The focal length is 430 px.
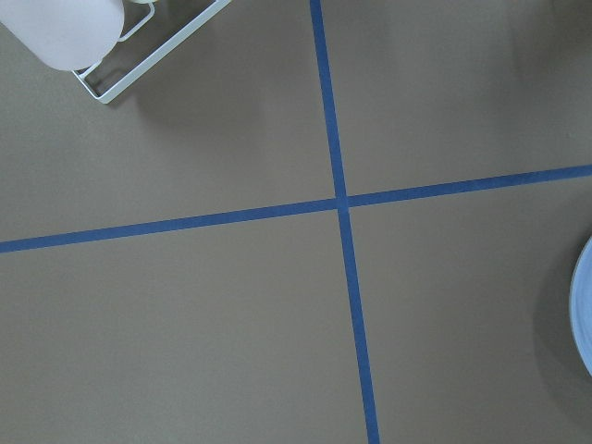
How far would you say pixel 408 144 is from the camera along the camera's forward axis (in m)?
0.383

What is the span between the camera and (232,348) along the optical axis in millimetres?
382

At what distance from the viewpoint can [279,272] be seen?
383mm

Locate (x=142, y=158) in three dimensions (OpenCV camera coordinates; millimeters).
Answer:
(-140, -60, 393)

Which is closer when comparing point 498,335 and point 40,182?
point 498,335

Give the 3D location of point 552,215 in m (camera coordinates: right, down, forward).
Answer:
(0.224, -0.008, 0.375)

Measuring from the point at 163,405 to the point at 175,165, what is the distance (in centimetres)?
21.6

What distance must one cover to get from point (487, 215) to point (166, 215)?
0.933 feet

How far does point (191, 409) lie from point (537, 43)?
449 millimetres

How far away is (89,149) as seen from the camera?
1.298 feet

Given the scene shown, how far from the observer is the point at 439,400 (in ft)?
1.221

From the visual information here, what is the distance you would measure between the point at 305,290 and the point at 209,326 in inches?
3.60

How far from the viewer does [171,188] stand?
0.391 metres

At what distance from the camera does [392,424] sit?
0.373m

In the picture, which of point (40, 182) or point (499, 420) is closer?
point (499, 420)

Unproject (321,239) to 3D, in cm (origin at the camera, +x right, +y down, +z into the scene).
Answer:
(2.2, 1.3, 38.3)

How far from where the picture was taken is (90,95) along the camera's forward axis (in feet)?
1.306

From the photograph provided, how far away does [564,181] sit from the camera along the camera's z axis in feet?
1.232

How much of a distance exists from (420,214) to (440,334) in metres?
0.106

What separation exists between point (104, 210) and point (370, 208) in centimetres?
24.0
